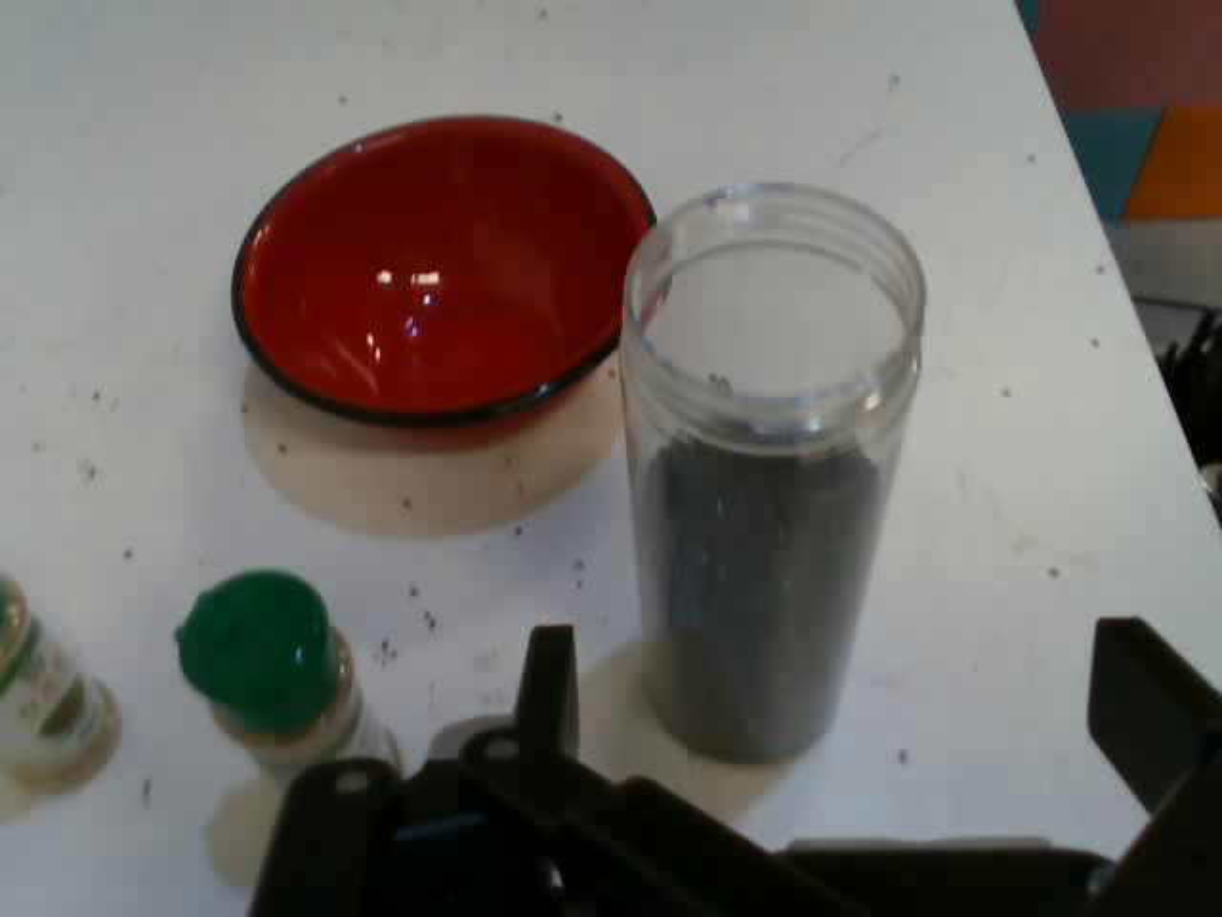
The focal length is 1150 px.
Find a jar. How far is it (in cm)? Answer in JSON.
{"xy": [774, 478], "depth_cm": 23.5}
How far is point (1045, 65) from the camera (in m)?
1.083
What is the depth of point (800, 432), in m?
0.223
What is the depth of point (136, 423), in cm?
45.8
